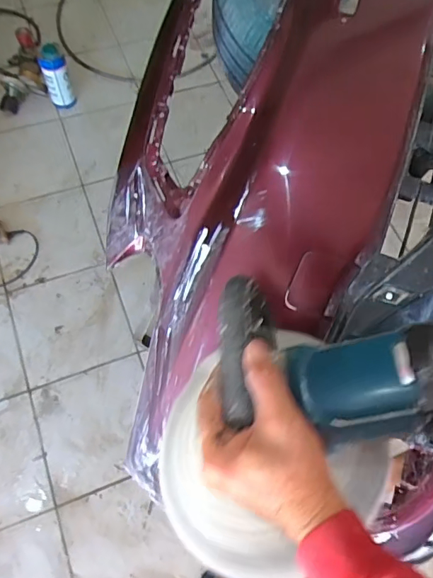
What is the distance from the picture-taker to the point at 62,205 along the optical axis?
4.769 ft

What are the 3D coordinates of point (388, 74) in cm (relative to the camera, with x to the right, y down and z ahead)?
(45.6, -57.1, 123.4)

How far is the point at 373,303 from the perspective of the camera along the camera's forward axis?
0.557 meters

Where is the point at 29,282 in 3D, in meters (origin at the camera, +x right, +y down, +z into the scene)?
(-0.540, -0.017, 1.340)

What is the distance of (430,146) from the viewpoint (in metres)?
0.599

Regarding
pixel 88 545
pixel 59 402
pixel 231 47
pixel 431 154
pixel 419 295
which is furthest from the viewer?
pixel 59 402

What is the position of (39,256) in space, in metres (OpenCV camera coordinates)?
(-0.527, -0.098, 1.379)

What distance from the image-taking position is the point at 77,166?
1510 millimetres

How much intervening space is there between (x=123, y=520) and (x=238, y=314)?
918 mm

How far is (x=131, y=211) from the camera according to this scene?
2.118 ft

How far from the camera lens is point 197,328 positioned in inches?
23.19

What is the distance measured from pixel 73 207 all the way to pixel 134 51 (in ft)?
2.266

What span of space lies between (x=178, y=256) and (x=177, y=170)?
0.984 metres

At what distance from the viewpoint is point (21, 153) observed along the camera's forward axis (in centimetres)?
148.5

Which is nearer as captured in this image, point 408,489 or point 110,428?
point 408,489

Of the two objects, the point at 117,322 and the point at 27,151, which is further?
the point at 27,151

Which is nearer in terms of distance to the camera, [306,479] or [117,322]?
[306,479]

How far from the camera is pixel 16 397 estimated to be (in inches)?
47.47

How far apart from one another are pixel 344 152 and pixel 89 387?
0.965 meters

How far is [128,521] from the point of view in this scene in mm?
1105

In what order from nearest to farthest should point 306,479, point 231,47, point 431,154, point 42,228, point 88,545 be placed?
point 306,479, point 431,154, point 231,47, point 88,545, point 42,228

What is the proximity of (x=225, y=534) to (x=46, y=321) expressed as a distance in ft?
3.202

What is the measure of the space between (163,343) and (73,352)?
2.367 ft
